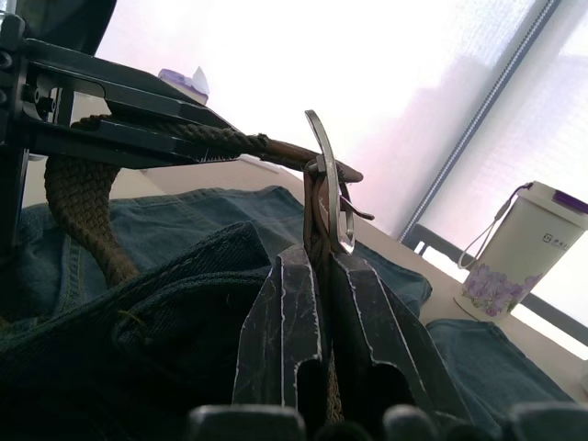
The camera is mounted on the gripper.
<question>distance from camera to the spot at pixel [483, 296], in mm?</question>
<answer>Roughly 489 mm from the viewpoint.</answer>
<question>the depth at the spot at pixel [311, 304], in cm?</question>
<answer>Roughly 6.8 cm from the viewpoint.</answer>
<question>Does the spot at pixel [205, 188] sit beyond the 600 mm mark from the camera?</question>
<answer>No</answer>
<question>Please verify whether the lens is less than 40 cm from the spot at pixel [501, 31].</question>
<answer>No</answer>
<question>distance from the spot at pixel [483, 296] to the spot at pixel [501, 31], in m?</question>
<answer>Straight line: 0.668 m.</answer>
